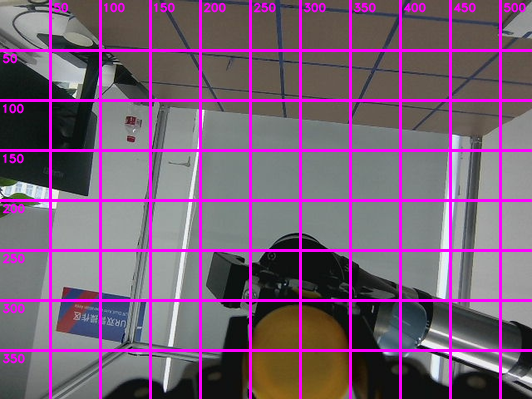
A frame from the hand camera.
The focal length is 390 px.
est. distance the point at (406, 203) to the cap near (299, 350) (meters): 2.49
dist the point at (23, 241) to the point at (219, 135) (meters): 1.63
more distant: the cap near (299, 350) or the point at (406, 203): point at (406, 203)
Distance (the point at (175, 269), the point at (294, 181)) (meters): 0.98
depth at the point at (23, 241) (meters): 2.78
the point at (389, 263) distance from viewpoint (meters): 2.46
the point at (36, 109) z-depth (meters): 1.13
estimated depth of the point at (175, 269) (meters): 2.58
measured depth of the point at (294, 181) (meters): 2.54
